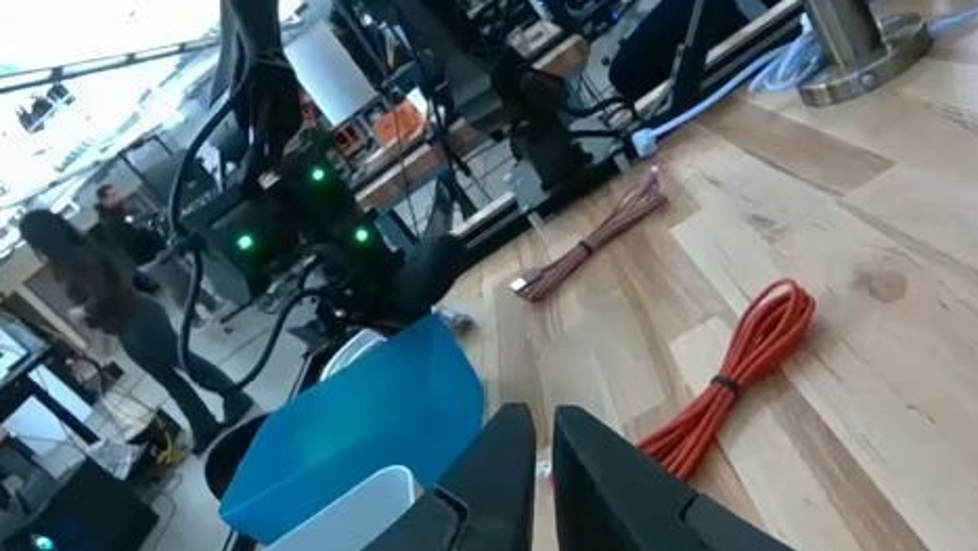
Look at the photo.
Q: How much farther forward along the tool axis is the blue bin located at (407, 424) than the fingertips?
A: 11.0 inches
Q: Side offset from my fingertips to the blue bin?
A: 2.4 inches left
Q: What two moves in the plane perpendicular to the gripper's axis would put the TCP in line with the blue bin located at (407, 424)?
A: 2.4 inches left; 5.7 inches down
